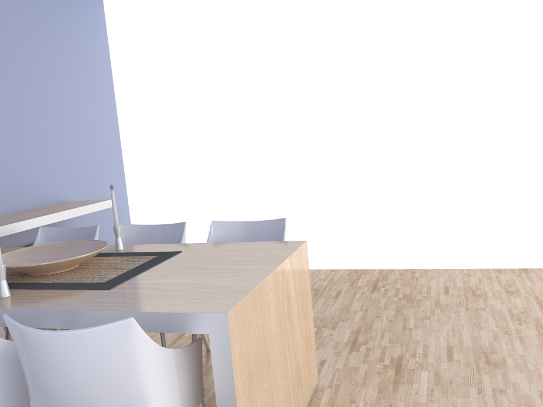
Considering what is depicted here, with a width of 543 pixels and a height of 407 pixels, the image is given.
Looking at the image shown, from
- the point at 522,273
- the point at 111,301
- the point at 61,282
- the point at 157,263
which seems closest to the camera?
the point at 111,301

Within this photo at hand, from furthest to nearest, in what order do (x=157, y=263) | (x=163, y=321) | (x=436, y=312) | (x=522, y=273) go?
(x=522, y=273)
(x=436, y=312)
(x=157, y=263)
(x=163, y=321)

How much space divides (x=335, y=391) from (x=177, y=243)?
1.08 m

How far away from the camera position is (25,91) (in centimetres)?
395

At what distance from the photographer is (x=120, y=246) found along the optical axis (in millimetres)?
2685

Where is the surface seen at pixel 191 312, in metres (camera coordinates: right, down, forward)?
(-0.25, 0.34, 1.60)

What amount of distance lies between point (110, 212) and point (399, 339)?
3.02 m

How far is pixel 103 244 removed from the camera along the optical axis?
2466 millimetres

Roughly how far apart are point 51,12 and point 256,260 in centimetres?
325

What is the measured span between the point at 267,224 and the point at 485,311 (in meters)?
1.58

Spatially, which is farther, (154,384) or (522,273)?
(522,273)

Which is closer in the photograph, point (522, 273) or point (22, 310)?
point (22, 310)

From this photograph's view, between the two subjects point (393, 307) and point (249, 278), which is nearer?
point (249, 278)

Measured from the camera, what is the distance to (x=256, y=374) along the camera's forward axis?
1.78 metres

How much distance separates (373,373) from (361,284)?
60.1 inches

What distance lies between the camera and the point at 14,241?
12.4 ft

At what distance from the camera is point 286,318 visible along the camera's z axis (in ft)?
7.01

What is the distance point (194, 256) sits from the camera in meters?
2.37

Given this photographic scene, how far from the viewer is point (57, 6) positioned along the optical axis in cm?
432

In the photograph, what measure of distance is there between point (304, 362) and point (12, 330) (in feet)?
4.28

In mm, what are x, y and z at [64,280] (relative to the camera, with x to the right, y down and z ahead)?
(-855, 317, 2148)

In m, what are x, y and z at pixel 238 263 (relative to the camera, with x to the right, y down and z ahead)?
(-0.14, 0.25, 2.17)

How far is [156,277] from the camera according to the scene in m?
2.07
